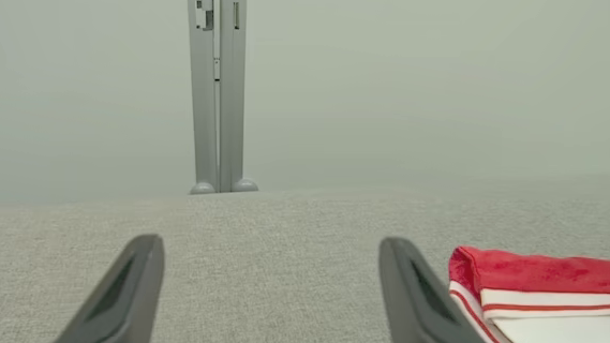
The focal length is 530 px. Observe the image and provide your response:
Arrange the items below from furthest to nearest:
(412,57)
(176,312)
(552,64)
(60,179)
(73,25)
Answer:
(552,64), (412,57), (60,179), (73,25), (176,312)

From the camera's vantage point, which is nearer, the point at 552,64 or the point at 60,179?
the point at 60,179

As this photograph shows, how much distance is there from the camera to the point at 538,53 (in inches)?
34.95

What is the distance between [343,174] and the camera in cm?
87.1

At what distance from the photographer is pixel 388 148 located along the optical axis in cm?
87.7

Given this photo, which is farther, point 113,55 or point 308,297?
point 113,55

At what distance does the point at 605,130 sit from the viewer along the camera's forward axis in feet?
3.259

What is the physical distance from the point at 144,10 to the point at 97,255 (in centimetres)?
43.1

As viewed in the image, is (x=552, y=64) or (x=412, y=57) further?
(x=552, y=64)

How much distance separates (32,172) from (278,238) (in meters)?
0.492

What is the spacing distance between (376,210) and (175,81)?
40.1 cm

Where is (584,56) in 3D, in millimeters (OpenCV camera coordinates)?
(454, -186, 918)

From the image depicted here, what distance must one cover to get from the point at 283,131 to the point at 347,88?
0.115 meters

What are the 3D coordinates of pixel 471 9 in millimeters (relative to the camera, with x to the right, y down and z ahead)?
(242, -238, 825)

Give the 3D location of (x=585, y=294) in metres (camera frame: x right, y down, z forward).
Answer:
(0.164, 0.072, 0.316)

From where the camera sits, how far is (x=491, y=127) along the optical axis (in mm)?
918

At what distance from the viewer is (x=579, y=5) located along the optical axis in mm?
876

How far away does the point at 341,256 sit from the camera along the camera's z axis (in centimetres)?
37.4

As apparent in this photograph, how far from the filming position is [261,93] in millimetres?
780

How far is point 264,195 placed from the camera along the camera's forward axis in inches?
18.82

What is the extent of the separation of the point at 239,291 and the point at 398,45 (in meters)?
0.579

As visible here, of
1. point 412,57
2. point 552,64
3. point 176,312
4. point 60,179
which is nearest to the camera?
point 176,312

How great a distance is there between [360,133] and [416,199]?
1.232 feet
